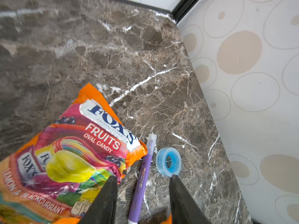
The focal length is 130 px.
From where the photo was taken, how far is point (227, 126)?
0.439 metres

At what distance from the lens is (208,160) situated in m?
0.332

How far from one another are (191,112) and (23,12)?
362 millimetres

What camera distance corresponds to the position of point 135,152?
178 millimetres

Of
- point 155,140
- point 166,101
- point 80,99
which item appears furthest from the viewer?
point 166,101

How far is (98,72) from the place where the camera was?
0.213 metres

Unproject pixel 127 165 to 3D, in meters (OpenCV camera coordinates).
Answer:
(-0.030, 0.069, 0.169)

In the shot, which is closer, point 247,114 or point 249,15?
point 249,15

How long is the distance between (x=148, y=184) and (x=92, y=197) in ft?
0.347

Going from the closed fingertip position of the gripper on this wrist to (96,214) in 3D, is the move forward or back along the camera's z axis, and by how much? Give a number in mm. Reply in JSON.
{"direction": "back", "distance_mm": 36}

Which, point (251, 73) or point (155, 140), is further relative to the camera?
point (251, 73)

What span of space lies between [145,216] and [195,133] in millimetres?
205

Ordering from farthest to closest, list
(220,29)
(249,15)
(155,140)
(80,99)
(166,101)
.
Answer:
(220,29) > (249,15) > (166,101) > (155,140) > (80,99)

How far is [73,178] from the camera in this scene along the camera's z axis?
0.410 ft

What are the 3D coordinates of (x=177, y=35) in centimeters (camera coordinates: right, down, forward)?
(8.2, -21.7, 38.4)

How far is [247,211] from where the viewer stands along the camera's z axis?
1.248 ft

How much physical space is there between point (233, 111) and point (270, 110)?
0.084m

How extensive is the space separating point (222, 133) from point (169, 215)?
0.333 metres

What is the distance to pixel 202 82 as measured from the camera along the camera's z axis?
18.10 inches

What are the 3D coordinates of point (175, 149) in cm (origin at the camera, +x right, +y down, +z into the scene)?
(5.6, 7.5, 27.6)

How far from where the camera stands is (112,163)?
0.146 metres

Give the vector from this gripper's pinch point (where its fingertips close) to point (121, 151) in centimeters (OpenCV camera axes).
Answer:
(-3.0, -0.4, 5.8)

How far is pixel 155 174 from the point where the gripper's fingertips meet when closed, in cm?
15.0

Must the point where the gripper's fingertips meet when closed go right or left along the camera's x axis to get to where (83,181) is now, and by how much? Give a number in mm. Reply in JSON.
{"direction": "left", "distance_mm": 67}

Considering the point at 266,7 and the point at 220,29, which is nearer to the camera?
the point at 266,7

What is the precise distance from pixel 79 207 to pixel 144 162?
11.0 cm

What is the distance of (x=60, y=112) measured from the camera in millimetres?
169
